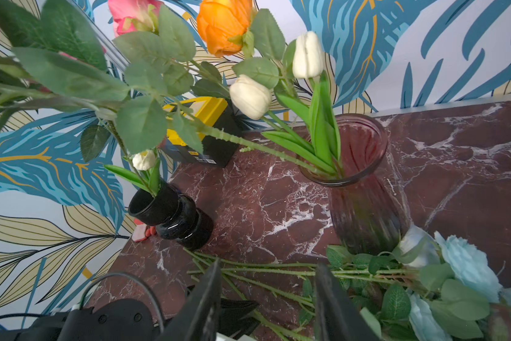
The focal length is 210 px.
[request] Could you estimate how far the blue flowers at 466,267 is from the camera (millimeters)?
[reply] 219 millimeters.
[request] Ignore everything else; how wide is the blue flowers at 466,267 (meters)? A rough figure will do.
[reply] 0.04 meters.
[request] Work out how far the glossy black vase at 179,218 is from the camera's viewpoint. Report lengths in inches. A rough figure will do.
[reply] 19 inches.
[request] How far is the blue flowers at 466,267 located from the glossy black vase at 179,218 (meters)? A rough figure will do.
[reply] 0.49 meters.
